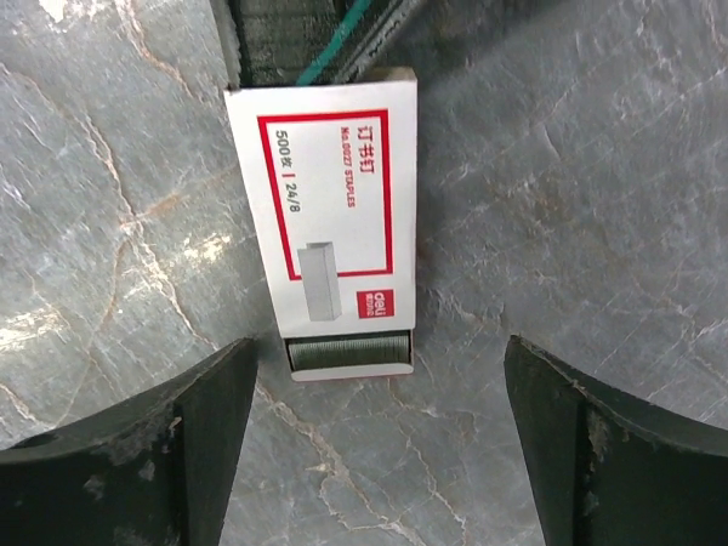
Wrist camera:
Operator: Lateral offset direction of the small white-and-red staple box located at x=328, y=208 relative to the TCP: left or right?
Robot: The small white-and-red staple box located at x=328, y=208? left.
